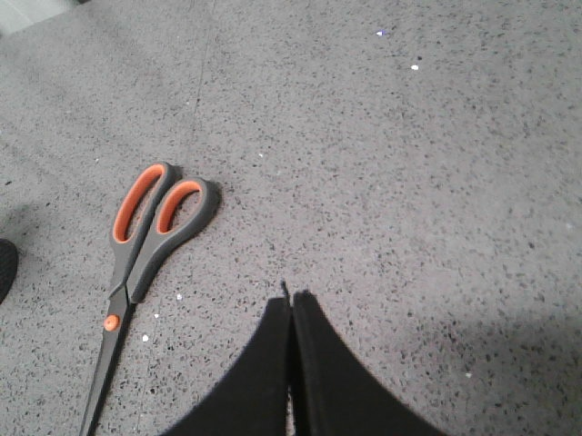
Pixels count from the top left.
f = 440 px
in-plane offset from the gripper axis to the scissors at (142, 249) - left by 0.10 m / down by 0.06 m
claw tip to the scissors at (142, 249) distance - 0.21 m
